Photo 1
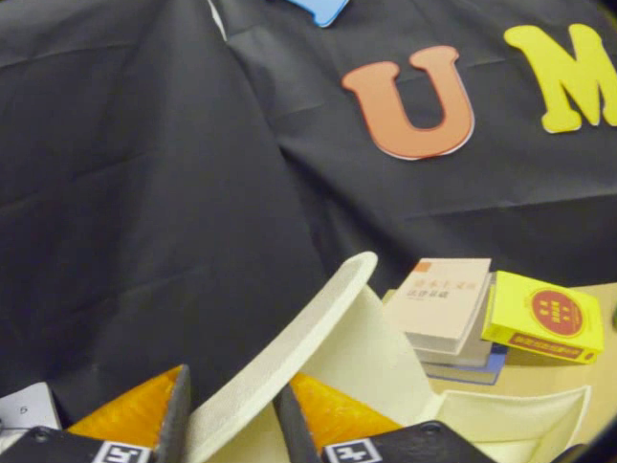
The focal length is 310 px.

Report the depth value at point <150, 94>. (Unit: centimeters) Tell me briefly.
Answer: 66.4 cm, roughly.
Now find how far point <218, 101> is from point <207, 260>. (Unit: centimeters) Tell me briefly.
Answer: Looks like 51.6 cm.
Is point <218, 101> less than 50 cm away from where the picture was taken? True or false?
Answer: false
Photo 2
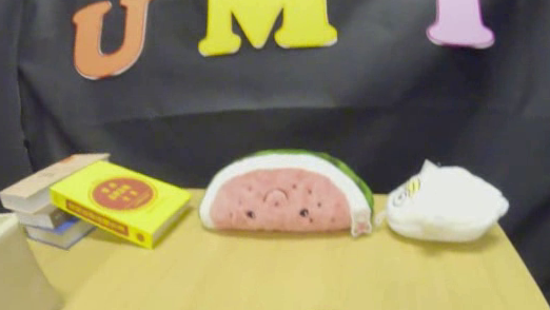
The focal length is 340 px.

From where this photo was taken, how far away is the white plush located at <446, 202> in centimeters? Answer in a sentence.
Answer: That's 45.8 cm.
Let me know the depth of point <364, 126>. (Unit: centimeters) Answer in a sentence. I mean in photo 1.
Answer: It's roughly 80.6 cm from the lens.
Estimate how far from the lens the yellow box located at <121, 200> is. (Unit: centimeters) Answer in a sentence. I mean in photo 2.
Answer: The depth is 63.2 cm.
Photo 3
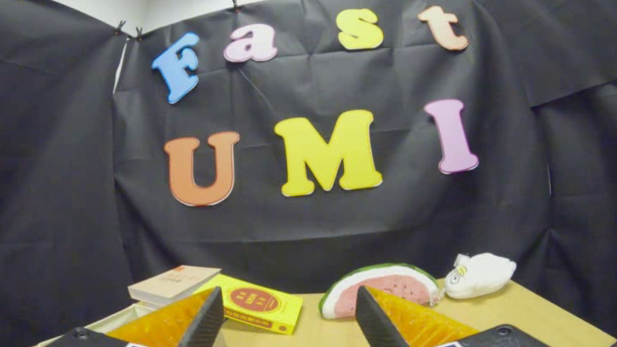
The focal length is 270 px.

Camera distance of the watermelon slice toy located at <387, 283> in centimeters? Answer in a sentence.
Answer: Its depth is about 60.3 cm.
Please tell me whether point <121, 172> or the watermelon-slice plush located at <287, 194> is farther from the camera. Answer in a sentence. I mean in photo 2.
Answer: Point <121, 172> sits farther back.
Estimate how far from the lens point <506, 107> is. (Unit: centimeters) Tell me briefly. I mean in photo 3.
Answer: Roughly 84.3 cm from the viewpoint.
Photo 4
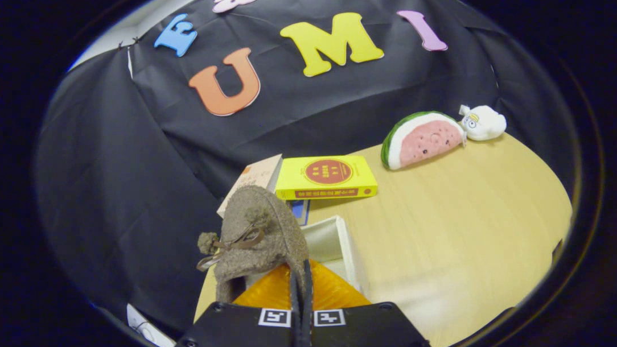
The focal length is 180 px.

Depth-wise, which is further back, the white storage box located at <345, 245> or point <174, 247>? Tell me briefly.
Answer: Looks like point <174, 247>.
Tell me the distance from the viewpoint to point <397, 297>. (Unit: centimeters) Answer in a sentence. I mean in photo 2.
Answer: That's 37.4 cm.
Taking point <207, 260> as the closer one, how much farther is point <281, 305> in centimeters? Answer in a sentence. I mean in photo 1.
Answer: My estimate is 12.4 cm.
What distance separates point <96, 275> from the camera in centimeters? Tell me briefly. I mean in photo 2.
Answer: Approximately 49.2 cm.
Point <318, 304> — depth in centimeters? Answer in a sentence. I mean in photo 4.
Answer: I'd estimate 7.7 cm.
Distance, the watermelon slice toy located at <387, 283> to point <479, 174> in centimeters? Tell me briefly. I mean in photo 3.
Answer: About 61.5 cm apart.
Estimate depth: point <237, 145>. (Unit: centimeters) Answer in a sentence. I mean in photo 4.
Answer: It's 80.7 cm away.
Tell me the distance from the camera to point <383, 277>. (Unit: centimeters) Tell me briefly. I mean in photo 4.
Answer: 27.4 cm.
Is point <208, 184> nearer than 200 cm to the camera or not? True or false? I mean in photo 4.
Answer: true
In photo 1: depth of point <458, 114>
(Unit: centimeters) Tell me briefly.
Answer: About 65.5 cm from the camera.
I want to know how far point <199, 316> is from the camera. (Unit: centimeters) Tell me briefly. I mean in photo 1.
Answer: Somewhere near 77.4 cm.
